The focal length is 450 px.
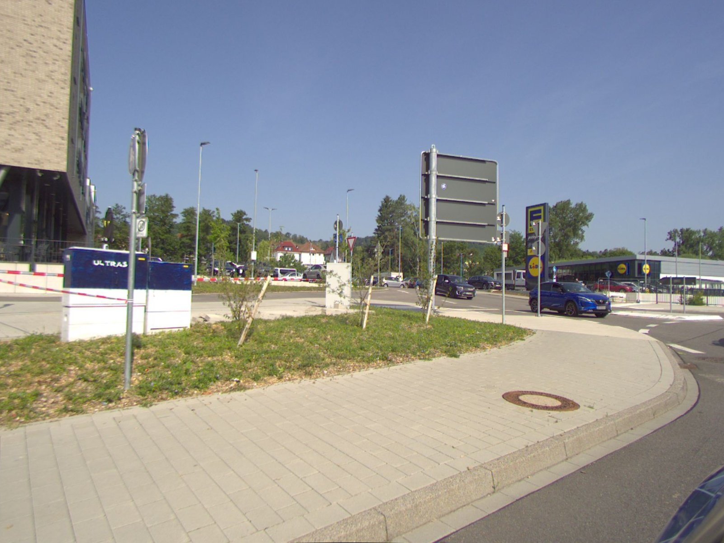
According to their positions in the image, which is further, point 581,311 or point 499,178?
point 581,311

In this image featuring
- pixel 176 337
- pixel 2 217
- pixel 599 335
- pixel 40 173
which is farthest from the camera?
pixel 2 217

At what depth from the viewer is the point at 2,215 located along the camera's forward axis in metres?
22.1

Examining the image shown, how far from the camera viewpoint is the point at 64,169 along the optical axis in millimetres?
20562

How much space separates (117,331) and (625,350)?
9.00 metres

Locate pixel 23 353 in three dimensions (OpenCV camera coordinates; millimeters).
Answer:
(-4175, 972, 5428)

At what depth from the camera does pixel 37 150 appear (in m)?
20.0

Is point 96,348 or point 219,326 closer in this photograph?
point 96,348

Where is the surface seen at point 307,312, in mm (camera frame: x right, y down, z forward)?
(-1440, 1068, 11959)

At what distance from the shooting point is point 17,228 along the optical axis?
2121 cm

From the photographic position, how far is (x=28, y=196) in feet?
75.5

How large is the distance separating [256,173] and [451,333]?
27680mm

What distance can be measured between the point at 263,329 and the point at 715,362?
329 inches

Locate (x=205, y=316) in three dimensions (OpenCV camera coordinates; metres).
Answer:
(-3.22, 0.89, 9.17)

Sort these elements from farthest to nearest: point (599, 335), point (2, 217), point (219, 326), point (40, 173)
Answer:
point (2, 217) → point (40, 173) → point (599, 335) → point (219, 326)

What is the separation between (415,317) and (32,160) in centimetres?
1923

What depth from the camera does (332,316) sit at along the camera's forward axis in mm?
11012

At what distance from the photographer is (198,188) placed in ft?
83.7

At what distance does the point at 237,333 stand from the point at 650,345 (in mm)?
8364

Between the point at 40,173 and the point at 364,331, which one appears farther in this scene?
the point at 40,173

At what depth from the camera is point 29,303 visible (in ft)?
32.6

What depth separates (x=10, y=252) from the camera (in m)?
17.3

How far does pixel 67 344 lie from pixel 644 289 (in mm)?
52740
